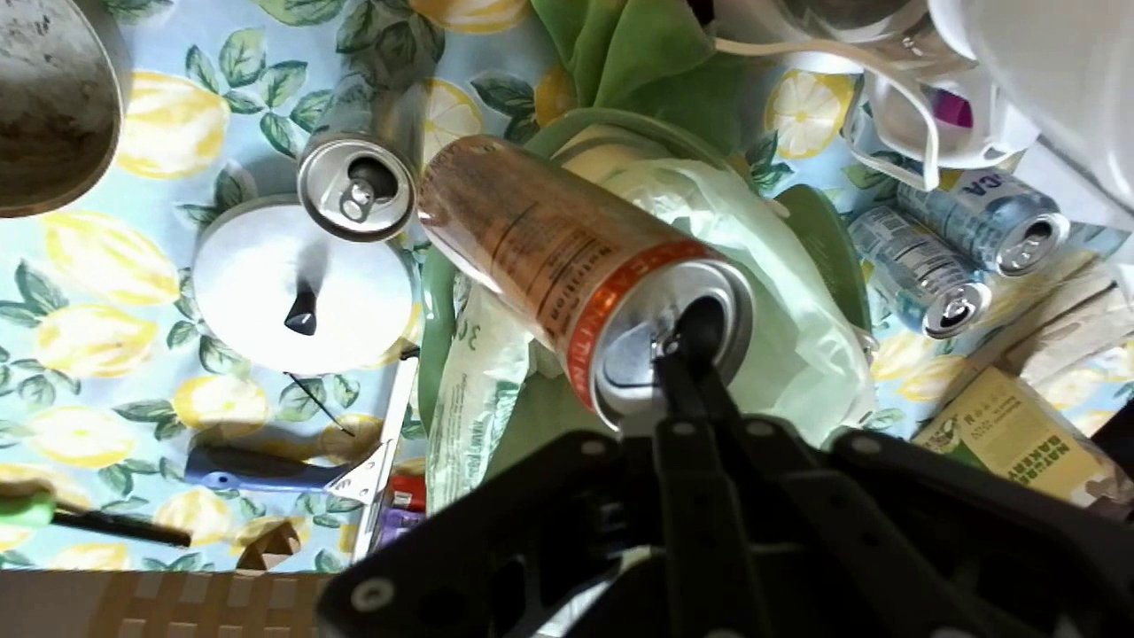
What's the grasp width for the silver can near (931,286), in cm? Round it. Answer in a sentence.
The silver can near (931,286) is approximately 6cm in width.
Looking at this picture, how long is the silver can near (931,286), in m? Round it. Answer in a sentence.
From one end to the other, the silver can near (931,286) is roughly 0.12m.
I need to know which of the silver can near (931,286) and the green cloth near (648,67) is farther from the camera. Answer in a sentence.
Ranking the silver can near (931,286) and the green cloth near (648,67) by depth, the farther comes out as the silver can.
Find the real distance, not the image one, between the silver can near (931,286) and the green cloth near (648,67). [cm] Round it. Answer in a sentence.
The green cloth near (648,67) lies at a distance from the silver can near (931,286) of about 27cm.
